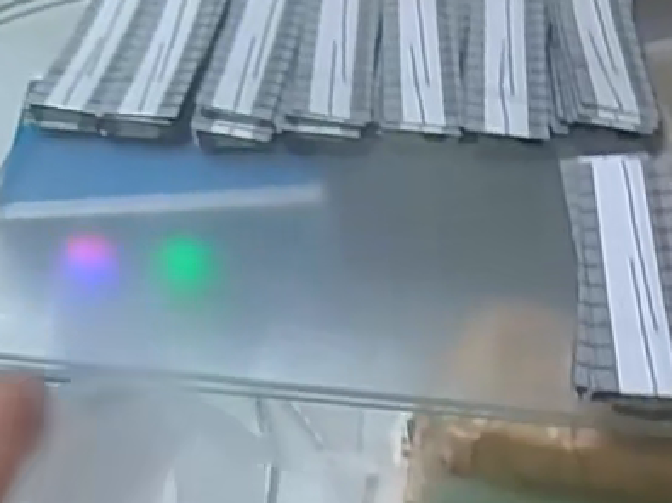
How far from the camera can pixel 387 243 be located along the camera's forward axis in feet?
1.598

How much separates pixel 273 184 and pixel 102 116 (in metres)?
0.092

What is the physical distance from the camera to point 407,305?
0.489m

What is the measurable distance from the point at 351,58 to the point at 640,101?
14.2cm

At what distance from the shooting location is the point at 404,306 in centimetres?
48.9

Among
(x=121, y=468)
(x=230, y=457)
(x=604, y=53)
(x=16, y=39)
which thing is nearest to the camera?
(x=121, y=468)

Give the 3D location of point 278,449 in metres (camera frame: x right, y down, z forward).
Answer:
(-0.028, 0.095, 0.464)

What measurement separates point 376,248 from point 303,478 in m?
0.118

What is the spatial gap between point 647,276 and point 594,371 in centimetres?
5.4

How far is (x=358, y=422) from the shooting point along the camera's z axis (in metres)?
0.484

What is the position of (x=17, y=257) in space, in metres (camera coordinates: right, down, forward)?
(-0.154, 0.003, 0.459)

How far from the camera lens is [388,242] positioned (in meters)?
0.487

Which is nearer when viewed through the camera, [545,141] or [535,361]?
[535,361]

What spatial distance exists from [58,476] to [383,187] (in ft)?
0.720

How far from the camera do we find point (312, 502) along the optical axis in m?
0.447

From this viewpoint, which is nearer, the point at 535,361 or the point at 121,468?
the point at 121,468

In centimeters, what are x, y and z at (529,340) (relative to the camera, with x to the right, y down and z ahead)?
(7.9, 3.7, 40.7)

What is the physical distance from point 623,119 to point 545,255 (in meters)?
0.072

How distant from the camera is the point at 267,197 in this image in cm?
48.8

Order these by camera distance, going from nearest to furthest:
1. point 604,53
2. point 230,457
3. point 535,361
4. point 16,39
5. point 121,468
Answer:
point 121,468 < point 535,361 < point 230,457 < point 604,53 < point 16,39

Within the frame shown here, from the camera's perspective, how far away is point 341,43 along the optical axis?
51.2 centimetres

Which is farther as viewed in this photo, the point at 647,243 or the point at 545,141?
the point at 545,141

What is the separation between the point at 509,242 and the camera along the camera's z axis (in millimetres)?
474
